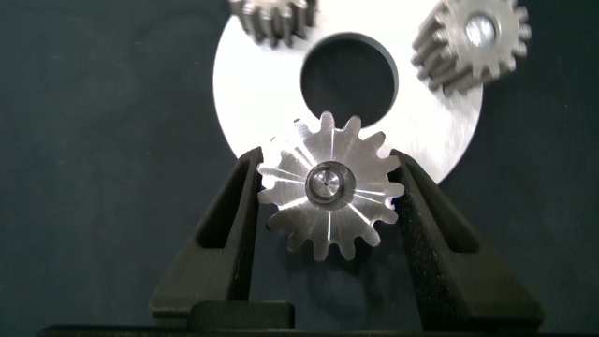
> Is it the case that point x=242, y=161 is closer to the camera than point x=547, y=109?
Yes.
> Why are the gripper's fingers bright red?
The gripper's fingers are not bright red; they are black.
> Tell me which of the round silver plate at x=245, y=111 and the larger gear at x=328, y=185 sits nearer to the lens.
The larger gear.
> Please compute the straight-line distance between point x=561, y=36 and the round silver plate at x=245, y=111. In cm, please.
About 18.0 centimeters.
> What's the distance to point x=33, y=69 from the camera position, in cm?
About 16.3 centimeters.
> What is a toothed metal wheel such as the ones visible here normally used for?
Transmitting rotation between machine parts.
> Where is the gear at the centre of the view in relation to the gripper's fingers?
The gear is between the two fingers of the gripper.
